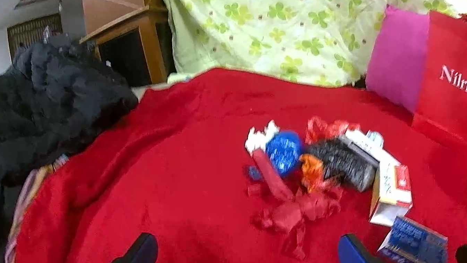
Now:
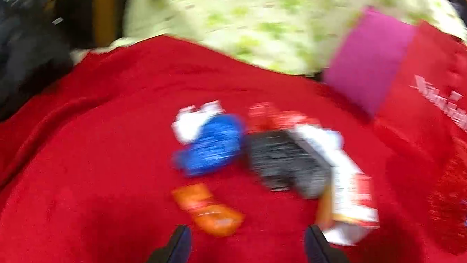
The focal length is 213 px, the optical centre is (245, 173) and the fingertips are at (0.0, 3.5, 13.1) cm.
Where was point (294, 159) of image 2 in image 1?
[347, 160]
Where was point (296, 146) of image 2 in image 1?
[348, 149]
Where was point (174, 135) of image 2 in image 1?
[245, 154]
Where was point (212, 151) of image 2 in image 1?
[278, 163]
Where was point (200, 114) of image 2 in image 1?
[266, 133]
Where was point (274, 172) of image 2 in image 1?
[330, 173]
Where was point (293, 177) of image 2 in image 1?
[346, 176]
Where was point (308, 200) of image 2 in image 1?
[361, 192]
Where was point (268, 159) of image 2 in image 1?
[324, 164]
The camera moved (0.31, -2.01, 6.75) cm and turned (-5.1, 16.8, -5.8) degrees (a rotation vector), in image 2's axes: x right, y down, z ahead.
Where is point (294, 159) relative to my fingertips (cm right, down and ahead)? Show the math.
Same point in image 1: (347, 160)
Lens distortion: too large to triangulate
Depth by eye ≈ 27.1 cm
Right of the camera = (x − centre x) × depth ÷ focal length = (294 − 245) × 27.1 ÷ 213 = 6.2 cm
Down from the camera = (y − centre y) × depth ÷ focal length = (159 − 173) × 27.1 ÷ 213 = -1.8 cm
From the fingertips = (right, down, depth) − fingertips = (6.2, -1.8, 27.1) − (0.0, 3.5, 13.1) = (6.2, -5.3, 14.0) cm
Between the fingers? no
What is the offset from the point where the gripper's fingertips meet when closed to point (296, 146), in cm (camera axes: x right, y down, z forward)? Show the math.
Same point in image 1: (348, 149)
Lens distortion: too large to triangulate
Depth by eye ≈ 27.6 cm
Right of the camera ≈ 6.8 cm
Down from the camera ≈ -3.5 cm
From the fingertips = (right, down, depth) − fingertips = (6.8, -3.5, 27.6) − (0.0, 3.5, 13.1) = (6.8, -7.0, 14.5) cm
Between the fingers? no
